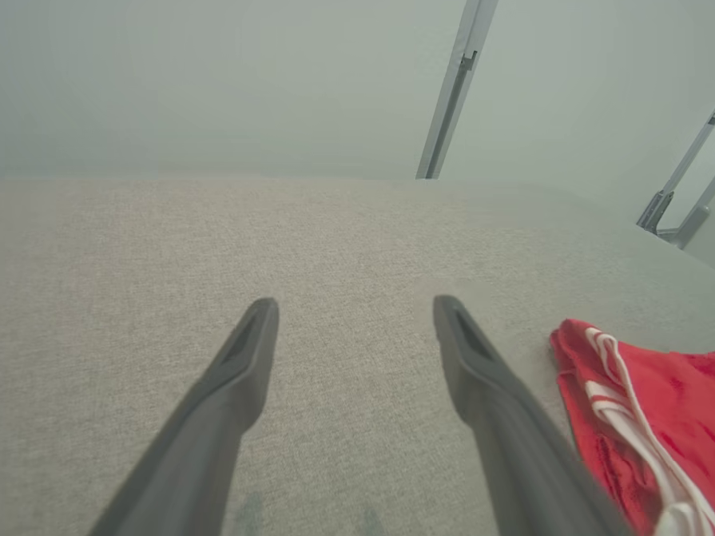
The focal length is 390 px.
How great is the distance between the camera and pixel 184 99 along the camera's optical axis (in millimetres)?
612

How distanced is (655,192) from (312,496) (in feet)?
4.743

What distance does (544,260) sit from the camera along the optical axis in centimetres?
36.3

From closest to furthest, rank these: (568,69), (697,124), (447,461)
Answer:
(447,461) < (568,69) < (697,124)

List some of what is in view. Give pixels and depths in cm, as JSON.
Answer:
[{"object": "garment", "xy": [714, 422], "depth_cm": 19.7}]

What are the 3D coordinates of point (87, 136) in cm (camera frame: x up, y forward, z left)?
(19.8, 58.9, 40.4)

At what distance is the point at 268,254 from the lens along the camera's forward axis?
27.6cm

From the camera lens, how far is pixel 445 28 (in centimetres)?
70.7

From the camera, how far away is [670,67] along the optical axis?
3.042 ft

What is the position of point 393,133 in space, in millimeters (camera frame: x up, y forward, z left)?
(266, 788, -72)

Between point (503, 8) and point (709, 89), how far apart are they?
28.29 inches

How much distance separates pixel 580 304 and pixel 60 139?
27.87 inches

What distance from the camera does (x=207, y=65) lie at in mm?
597

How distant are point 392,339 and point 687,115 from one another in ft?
4.203

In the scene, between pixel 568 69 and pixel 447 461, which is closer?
pixel 447 461

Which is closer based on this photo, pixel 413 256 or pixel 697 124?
pixel 413 256

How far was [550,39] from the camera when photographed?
2.612ft

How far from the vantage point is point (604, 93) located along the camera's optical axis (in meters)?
0.917
